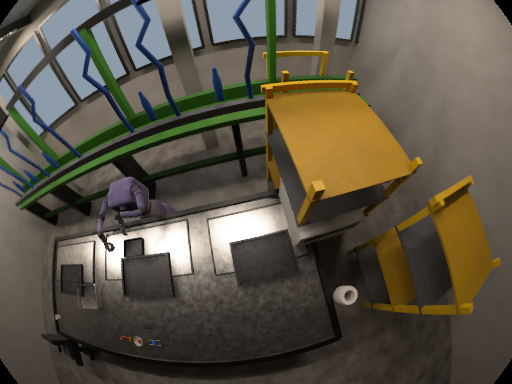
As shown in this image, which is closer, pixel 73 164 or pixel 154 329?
pixel 154 329

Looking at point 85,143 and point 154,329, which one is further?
point 85,143

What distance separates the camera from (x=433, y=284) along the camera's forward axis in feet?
3.34

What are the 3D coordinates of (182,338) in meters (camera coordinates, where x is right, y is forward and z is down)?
(-0.744, 1.344, 1.484)

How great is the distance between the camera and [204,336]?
53.74 inches

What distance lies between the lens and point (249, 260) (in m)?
1.69

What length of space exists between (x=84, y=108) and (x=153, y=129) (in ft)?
11.35

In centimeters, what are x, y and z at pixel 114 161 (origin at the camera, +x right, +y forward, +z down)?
(-196.3, 200.5, -42.3)

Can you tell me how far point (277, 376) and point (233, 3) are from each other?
19.388 feet

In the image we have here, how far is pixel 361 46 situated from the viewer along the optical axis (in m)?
2.80

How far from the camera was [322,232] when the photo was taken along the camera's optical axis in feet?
4.71

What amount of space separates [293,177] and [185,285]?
1520mm

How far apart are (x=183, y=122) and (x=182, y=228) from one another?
115.3 centimetres

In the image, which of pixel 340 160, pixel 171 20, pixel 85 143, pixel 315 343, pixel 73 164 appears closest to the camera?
pixel 340 160

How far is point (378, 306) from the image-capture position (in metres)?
1.65

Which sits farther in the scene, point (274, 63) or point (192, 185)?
point (192, 185)

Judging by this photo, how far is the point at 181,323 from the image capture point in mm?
1425

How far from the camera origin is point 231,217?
1933 mm

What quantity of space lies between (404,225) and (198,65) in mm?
4227

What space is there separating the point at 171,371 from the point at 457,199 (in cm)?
418.3

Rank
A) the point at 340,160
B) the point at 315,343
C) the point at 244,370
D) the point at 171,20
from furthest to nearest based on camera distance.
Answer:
the point at 244,370 > the point at 171,20 > the point at 315,343 > the point at 340,160

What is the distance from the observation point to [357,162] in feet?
3.71

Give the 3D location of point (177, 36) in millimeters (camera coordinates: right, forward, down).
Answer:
(-979, 1567, -1939)
